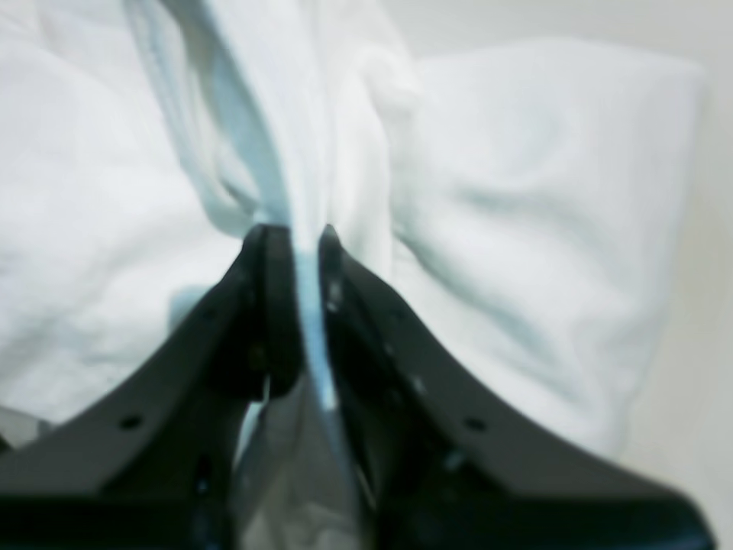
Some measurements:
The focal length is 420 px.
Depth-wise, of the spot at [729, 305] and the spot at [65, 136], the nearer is the spot at [65, 136].
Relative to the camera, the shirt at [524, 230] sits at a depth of 147mm.
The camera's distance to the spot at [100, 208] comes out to 131mm.
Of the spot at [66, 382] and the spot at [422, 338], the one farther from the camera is the spot at [66, 382].
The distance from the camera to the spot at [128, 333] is 129mm.
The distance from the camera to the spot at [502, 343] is 146mm.
